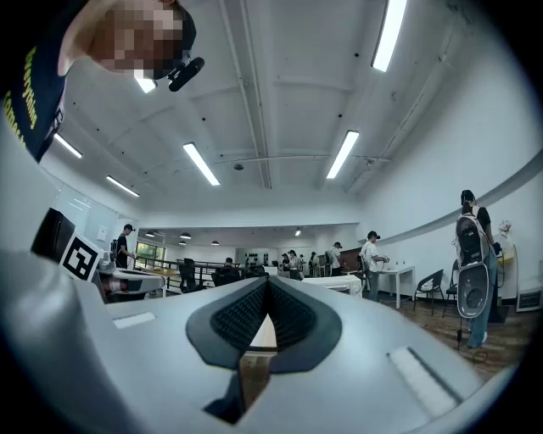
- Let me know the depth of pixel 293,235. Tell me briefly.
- Seen from the camera, pixel 293,235 lies at a depth of 5616 mm.
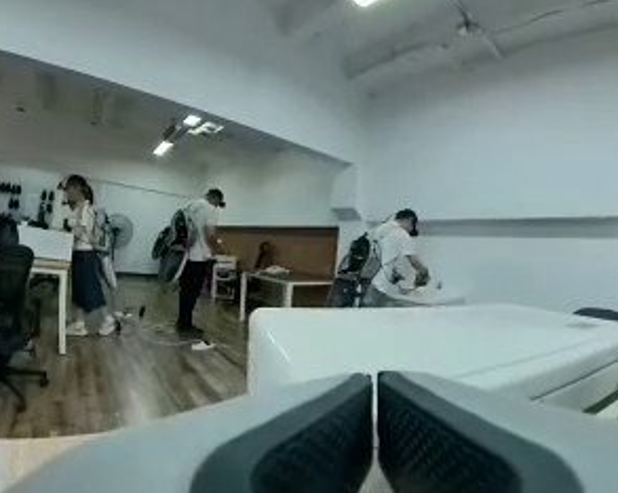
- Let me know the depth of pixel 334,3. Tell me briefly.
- Seen from the camera, pixel 334,3 lies at a depth of 2288 mm.
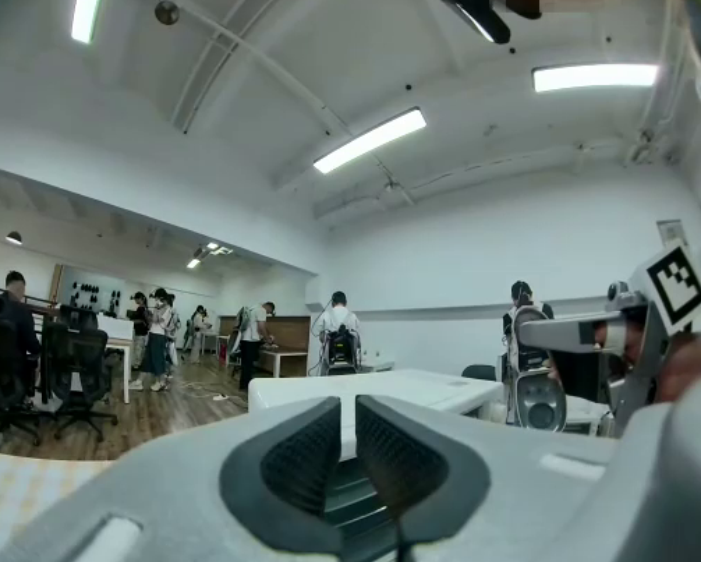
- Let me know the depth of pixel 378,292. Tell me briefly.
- Seen from the camera, pixel 378,292 lies at a depth of 3145 mm.
